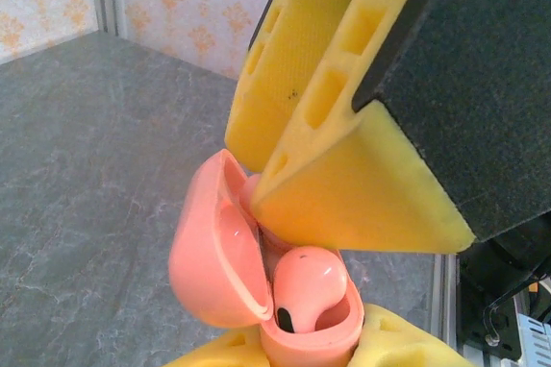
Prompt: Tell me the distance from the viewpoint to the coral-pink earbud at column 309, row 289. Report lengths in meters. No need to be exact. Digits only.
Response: 0.07

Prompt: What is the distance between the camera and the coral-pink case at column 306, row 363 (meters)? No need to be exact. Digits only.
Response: 0.07

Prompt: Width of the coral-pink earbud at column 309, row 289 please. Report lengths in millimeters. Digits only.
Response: 14

